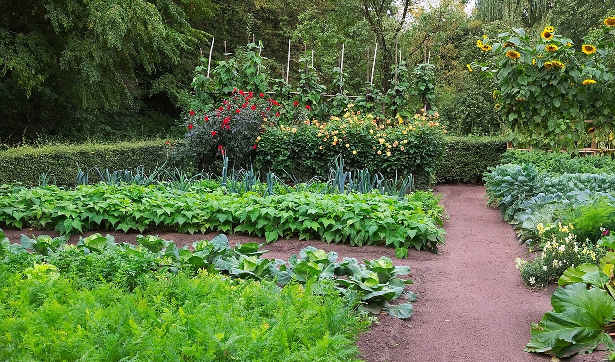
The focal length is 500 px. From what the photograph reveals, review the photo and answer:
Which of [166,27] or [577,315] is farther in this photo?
[166,27]

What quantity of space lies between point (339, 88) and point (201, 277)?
10.1m

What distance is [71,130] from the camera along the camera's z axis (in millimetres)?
15148

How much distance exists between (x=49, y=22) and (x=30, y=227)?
30.6 feet

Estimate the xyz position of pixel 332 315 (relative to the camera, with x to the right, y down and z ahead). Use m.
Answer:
(0.13, 0.70, 2.60)

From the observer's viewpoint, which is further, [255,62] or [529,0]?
[529,0]

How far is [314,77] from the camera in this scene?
1157 cm

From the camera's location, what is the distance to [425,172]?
29.3 ft

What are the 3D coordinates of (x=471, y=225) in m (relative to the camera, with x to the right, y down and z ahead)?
(2.29, 0.62, 7.00)

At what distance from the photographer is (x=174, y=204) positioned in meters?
5.79

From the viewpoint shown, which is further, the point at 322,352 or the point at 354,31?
the point at 354,31

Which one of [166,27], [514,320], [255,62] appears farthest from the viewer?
[166,27]

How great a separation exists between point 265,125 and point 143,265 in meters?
6.43

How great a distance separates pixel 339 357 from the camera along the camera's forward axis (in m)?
2.23

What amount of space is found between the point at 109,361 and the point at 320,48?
18270 mm

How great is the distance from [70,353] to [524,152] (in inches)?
373

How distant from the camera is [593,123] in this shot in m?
10.1

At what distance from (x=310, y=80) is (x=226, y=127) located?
309 centimetres

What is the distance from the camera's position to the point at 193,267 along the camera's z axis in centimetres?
369

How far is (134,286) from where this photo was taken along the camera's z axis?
3.22m

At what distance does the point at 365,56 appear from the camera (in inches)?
752

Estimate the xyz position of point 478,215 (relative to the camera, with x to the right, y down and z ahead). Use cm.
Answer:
(266, 54, 782)

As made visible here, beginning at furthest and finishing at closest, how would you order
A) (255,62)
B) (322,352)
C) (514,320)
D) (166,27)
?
(166,27) > (255,62) > (514,320) > (322,352)
